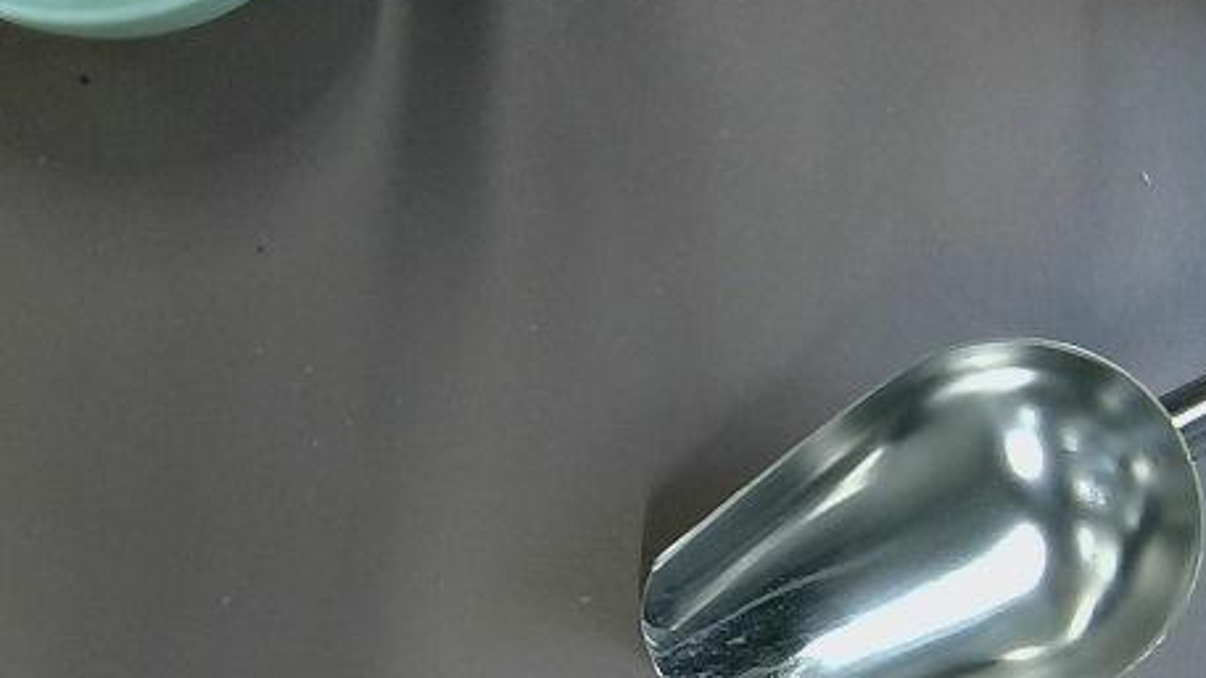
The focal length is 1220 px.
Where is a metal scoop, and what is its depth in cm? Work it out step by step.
Position in the image: (935, 560)
Edges: (1026, 340), (1134, 663)
Apparent size = √((1134 - 1026)² + (663 - 340)²) = 341 px
True size ≈ 9.6 cm
Depth = focal length · true size / apparent size = 1220 · 9.6 / 341 = 34.3 cm
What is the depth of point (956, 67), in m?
0.385
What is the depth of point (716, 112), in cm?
38.0
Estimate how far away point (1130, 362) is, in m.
0.387
